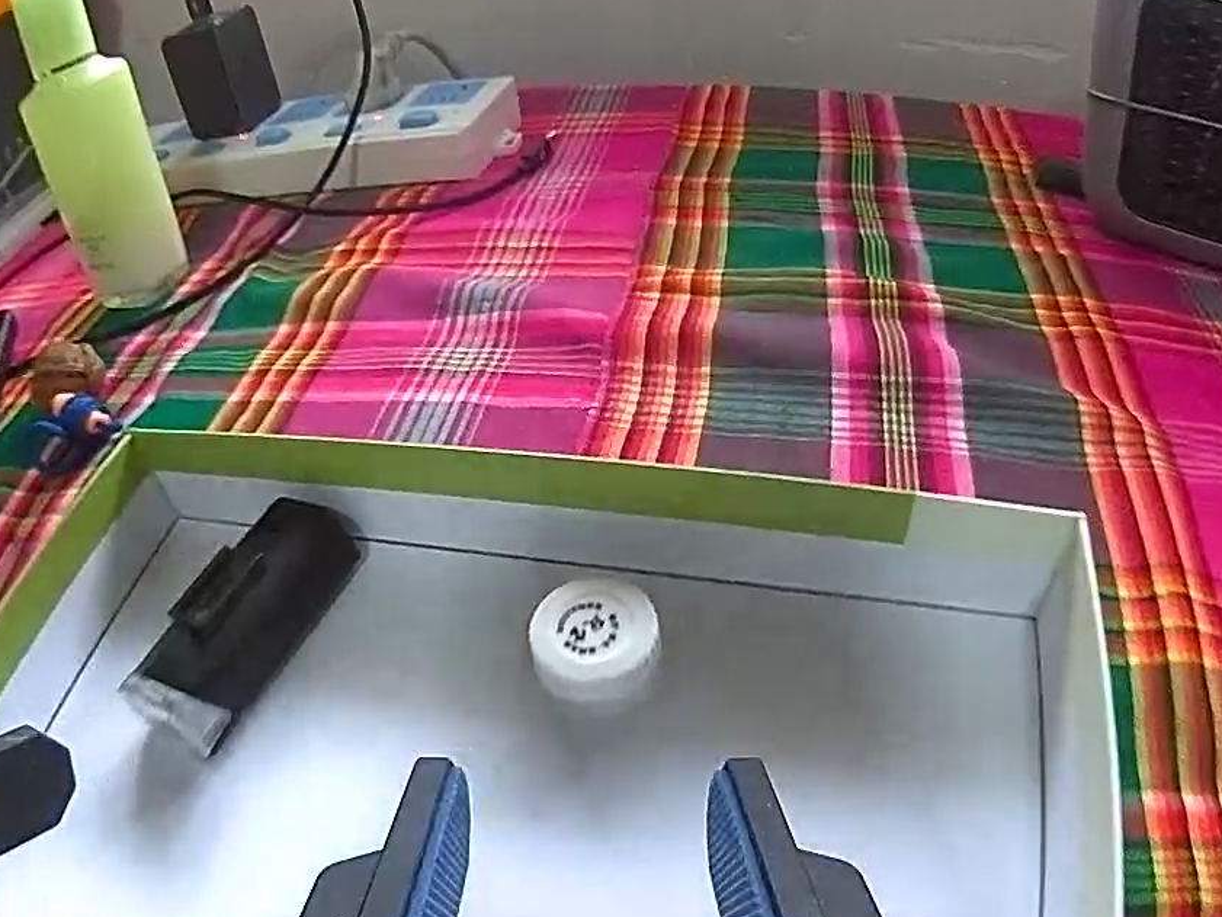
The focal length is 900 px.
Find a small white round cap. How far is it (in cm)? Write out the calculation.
Position in the image: (595, 635)
Opposite edges: (595, 576), (595, 712)
Span in pixels = 712 - 576 = 136 px
True span ≈ 2.9 cm
Depth = focal length × true span / span in pixels = 900 × 2.9 / 136 = 19.2 cm
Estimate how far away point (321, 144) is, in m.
0.377
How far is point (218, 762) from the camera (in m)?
0.192
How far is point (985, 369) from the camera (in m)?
0.249
